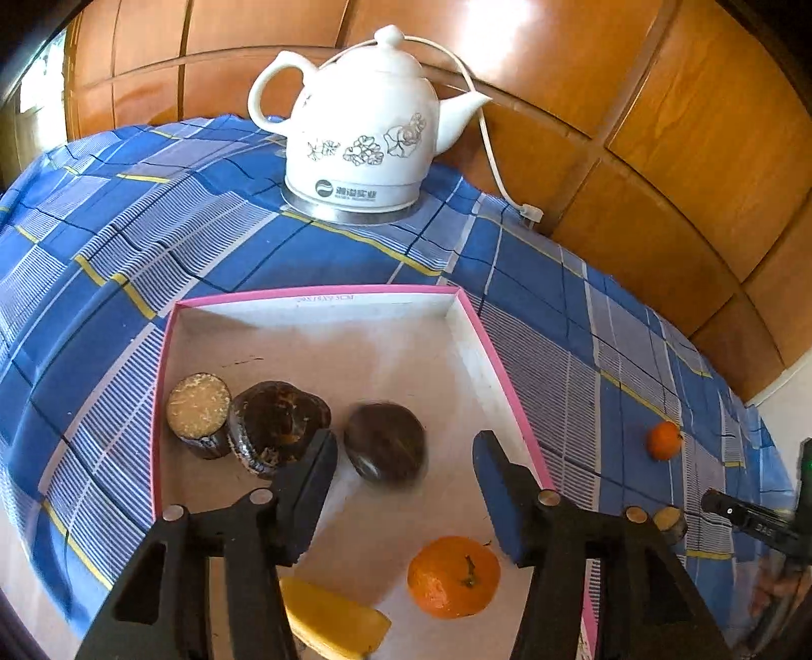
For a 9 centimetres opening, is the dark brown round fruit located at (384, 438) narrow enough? Yep
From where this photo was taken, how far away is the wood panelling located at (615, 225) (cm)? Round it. Roughly 36 centimetres
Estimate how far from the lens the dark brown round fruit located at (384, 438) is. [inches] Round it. Roughly 6 inches
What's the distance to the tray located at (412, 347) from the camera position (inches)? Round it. Roughly 8 inches
